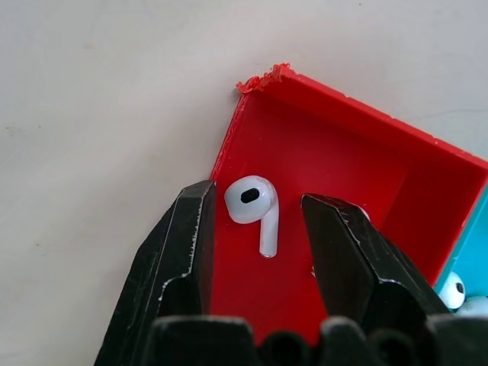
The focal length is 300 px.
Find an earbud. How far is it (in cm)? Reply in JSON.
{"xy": [252, 197], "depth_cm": 9.8}
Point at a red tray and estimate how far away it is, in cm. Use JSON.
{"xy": [303, 136], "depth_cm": 10.3}
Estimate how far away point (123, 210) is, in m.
0.104
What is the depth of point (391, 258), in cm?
6.6
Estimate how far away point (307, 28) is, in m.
0.101
